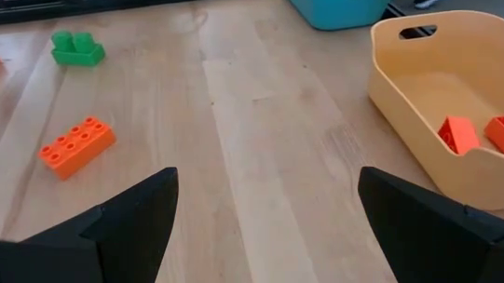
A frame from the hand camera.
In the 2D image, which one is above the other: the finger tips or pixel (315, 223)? the finger tips
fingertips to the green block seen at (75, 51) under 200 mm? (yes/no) no
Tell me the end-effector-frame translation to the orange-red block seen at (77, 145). 166 mm left; 62 mm down; 165 mm forward
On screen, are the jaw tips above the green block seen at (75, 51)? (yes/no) no
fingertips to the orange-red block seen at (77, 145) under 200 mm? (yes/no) no
